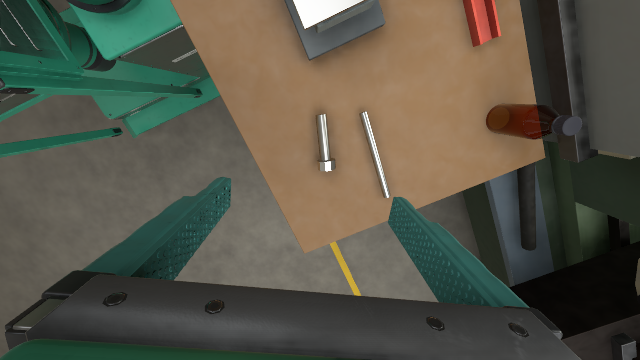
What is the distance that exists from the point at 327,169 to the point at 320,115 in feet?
0.331

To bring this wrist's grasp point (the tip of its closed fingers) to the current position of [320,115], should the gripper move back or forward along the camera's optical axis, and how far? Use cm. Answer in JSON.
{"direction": "forward", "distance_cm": 26.5}

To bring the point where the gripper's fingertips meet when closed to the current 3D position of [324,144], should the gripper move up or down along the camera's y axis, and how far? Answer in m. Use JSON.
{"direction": "up", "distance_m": 0.085}

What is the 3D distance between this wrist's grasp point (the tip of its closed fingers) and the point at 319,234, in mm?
378

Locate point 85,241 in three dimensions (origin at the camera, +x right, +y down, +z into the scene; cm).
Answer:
(-140.1, 36.8, 153.8)

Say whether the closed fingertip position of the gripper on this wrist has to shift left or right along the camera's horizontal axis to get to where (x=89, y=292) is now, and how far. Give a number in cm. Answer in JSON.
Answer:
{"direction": "left", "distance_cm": 5.2}

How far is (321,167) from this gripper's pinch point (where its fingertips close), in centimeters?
28.7

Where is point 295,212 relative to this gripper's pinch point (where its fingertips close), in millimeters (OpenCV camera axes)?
(-47, 53, 345)

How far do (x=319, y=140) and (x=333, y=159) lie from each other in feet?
0.149

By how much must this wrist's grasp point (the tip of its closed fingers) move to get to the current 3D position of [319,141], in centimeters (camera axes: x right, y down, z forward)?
(0.5, -9.1, 28.3)

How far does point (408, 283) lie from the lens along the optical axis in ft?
5.580

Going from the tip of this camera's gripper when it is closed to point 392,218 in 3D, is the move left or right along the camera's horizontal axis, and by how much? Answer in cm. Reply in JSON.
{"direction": "right", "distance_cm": 6.4}

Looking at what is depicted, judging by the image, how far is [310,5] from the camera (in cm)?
33.7

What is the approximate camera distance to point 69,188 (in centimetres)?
143.7

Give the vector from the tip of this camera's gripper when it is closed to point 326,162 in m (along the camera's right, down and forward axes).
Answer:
(0.018, -0.050, 0.278)

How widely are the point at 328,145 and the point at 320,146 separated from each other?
0.015 meters

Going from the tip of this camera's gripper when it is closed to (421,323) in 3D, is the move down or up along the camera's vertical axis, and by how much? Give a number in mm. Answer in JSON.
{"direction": "down", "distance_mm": 21}

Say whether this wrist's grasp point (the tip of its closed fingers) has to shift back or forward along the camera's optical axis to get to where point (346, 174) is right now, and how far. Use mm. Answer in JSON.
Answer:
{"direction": "forward", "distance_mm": 323}

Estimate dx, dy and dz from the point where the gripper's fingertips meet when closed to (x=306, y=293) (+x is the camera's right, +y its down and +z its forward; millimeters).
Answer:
(2, 16, -133)

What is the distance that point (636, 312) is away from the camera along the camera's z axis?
0.742 m
